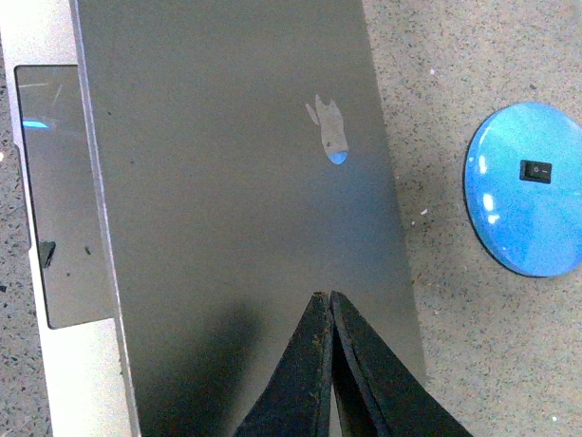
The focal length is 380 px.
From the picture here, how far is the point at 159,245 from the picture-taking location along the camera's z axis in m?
0.093

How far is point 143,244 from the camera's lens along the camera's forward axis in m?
0.091

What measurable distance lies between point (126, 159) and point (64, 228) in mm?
126

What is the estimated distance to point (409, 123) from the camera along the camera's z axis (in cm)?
27.4

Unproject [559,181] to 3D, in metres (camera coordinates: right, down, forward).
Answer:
(0.200, -0.027, 0.281)

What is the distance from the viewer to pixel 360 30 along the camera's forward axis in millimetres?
254

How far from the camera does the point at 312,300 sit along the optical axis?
92mm

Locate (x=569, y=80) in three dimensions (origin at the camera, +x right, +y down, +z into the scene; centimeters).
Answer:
(24.7, -12.3, 33.5)

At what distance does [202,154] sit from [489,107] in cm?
27.5

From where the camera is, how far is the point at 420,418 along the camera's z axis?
0.200ft

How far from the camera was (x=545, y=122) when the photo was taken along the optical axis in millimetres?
293

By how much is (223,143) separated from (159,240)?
0.125 ft

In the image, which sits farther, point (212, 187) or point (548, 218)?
point (548, 218)

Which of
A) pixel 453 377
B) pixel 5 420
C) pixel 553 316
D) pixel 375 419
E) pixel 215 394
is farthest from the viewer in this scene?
pixel 553 316

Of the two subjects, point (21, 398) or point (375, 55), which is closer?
point (21, 398)

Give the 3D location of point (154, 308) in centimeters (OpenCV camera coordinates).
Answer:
(-3.2, 2.1, 8.8)

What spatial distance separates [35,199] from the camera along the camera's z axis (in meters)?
0.191

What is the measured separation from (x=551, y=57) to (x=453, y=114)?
0.418 feet

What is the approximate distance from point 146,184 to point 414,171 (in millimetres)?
218

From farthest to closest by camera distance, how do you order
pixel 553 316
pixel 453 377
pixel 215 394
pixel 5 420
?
pixel 553 316, pixel 453 377, pixel 5 420, pixel 215 394

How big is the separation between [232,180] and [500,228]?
9.15 inches

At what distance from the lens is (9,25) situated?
0.195 m

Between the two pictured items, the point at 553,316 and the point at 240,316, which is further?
the point at 553,316
